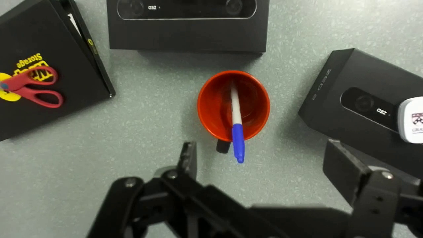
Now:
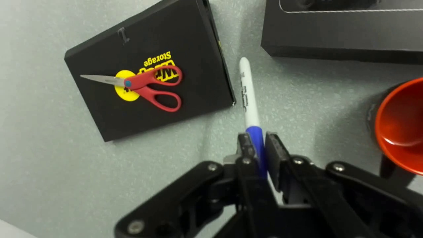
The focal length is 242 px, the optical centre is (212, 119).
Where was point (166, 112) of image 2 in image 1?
[51, 108]
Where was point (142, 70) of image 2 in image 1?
[17, 71]
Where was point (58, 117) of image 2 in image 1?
out of view
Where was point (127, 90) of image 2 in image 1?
[7, 92]
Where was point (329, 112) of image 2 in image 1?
[188, 95]
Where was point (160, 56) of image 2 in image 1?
[31, 58]
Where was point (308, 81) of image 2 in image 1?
[169, 71]
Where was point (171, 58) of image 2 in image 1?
[42, 59]
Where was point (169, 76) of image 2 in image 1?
[45, 75]
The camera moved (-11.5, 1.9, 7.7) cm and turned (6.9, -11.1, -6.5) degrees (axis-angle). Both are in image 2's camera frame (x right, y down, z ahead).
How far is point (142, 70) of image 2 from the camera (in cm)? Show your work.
In image 1: (17, 71)
Lens distortion: small
Without the rotation = (17, 71) rotated by (-6.9, 11.1, 6.5) degrees = (91, 88)
Parallax in x = 91 − 142 = -51 px
Pixels from centre = 91 − 212 = -121 px
Depth = (focal length × move right − pixels from centre × move ahead) / parallax = (242 × (-11.5) − (-121) × 7.7) / (-51) = (-2783 − (-931.7)) / (-51) = -1851.3 / (-51) = 36.3 cm
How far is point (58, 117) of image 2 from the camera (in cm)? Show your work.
In image 1: out of view, so can't triangulate
Depth by eye ≈ 51.1 cm
